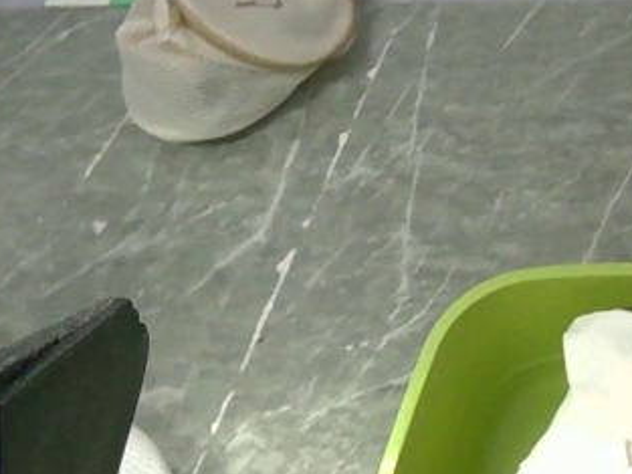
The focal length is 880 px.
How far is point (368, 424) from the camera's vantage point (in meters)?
0.530

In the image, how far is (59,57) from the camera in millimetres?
898

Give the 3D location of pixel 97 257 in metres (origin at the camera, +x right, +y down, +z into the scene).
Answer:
(-0.165, 0.015, 0.701)

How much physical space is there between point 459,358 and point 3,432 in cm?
37.5

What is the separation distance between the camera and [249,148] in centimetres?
72.0

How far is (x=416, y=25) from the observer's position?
742 mm

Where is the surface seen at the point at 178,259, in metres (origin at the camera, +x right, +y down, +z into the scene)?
(-0.099, 0.016, 0.669)

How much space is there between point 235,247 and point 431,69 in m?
0.213

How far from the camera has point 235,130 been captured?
718 millimetres

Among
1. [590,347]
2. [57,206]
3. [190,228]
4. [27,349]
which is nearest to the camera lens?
[27,349]

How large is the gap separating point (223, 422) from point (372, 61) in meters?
0.328

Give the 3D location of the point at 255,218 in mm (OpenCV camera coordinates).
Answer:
(-43, -14, 668)

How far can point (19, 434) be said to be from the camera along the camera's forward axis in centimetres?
11.1

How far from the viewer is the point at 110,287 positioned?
67.6cm

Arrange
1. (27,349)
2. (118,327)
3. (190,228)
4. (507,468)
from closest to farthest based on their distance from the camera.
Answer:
(27,349) → (118,327) → (507,468) → (190,228)

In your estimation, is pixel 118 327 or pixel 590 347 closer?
pixel 118 327

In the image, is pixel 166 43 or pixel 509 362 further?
pixel 166 43

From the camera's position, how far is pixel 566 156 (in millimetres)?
599

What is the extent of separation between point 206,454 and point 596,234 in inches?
11.11

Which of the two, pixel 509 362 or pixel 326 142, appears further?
pixel 326 142

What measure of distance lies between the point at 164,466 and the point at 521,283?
23.0 centimetres

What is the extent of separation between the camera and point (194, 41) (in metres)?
0.682

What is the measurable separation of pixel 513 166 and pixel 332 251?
0.466 feet
